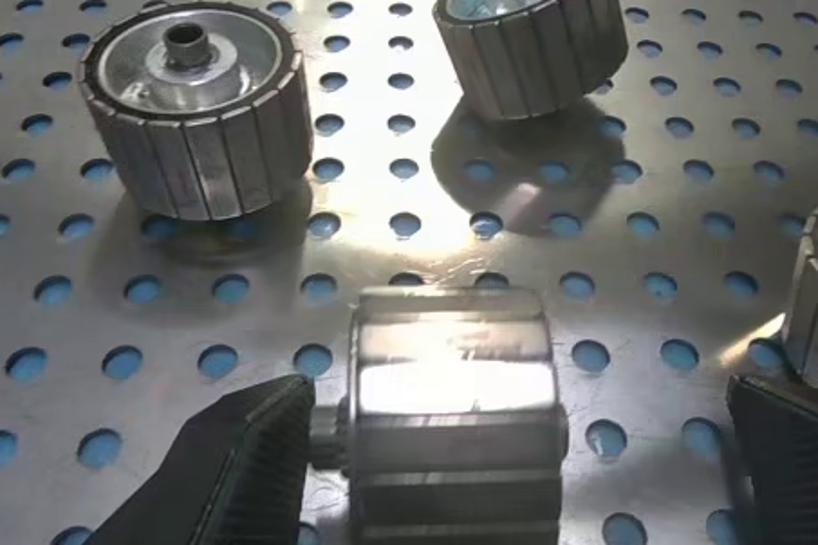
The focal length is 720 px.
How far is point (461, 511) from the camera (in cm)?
8.1
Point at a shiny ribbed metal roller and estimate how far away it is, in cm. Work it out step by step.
Location: (190, 87)
Endpoints: (96, 124), (306, 97)
Apparent size = sqrt((306 - 96)^2 + (124 - 97)^2) = 212 px
Actual size ≈ 3.7 cm
Depth = focal length * actual size / apparent size = 720 * 3.7 / 212 = 12.6 cm
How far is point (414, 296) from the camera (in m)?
0.093
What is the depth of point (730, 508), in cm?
10.6
